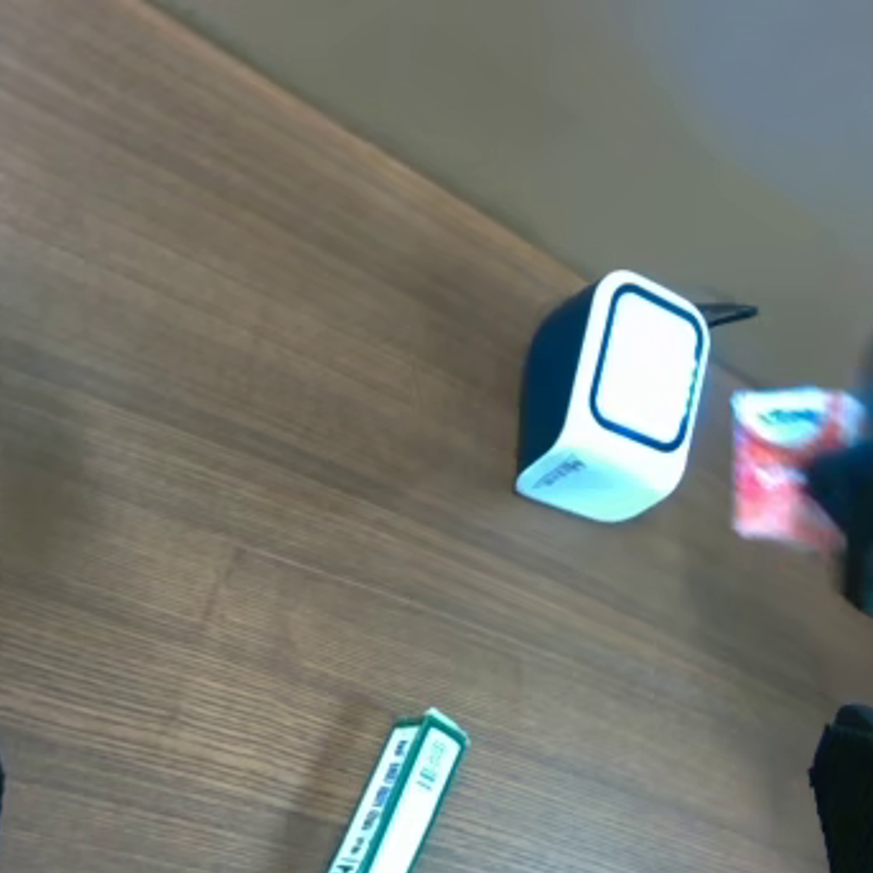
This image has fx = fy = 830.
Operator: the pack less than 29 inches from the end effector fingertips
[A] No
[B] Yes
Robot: B
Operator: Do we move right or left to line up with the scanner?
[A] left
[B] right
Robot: B
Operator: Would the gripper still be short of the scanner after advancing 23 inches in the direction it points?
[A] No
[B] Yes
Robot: A
